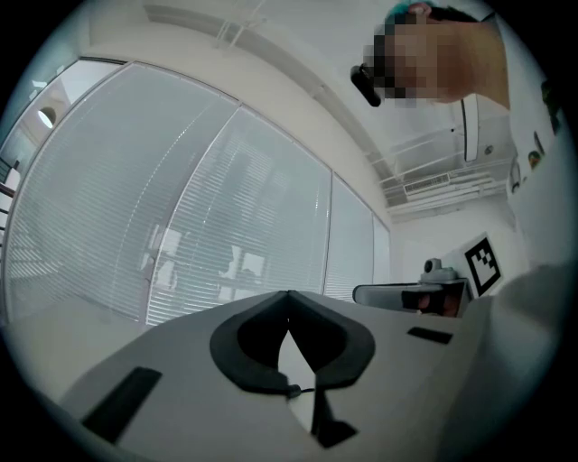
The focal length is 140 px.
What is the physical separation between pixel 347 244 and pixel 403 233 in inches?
94.37

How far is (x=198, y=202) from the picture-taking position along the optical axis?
0.631 m

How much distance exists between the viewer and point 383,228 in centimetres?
239.5

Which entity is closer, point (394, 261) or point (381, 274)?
point (381, 274)

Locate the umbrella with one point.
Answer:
(293, 391)

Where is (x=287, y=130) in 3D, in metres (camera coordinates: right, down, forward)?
(-0.016, -0.953, 1.125)

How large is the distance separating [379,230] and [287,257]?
82.85 inches

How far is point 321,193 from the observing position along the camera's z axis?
1273 mm

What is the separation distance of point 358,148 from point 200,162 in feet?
9.240

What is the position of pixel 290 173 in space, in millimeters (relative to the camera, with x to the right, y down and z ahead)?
(8, -465, 1065)

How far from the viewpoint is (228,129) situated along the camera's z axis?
0.782m

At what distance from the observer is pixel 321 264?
1.126 metres

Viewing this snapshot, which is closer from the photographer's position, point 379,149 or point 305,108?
point 305,108

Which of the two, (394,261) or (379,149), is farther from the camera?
(394,261)

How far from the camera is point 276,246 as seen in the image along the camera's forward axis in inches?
34.87

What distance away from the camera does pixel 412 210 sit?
2.348m

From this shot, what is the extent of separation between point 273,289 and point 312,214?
0.683 metres

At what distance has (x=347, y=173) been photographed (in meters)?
1.717
